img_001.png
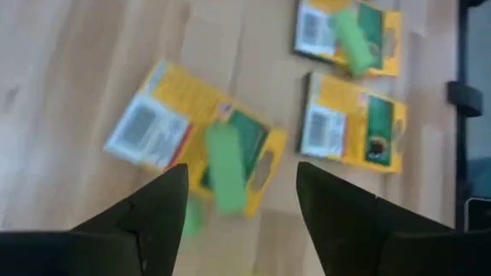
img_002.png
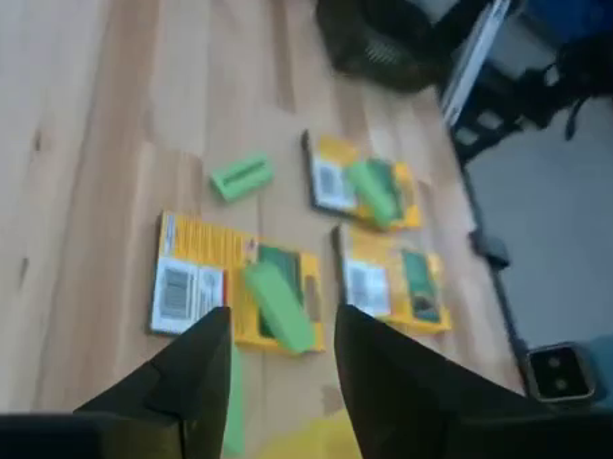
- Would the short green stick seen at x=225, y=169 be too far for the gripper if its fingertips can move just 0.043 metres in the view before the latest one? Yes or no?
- Yes
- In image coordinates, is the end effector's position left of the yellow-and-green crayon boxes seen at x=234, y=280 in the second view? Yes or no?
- No
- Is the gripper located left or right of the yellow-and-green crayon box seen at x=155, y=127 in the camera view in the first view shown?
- Right
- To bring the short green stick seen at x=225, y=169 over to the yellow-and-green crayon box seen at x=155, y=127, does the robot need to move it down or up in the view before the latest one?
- Up
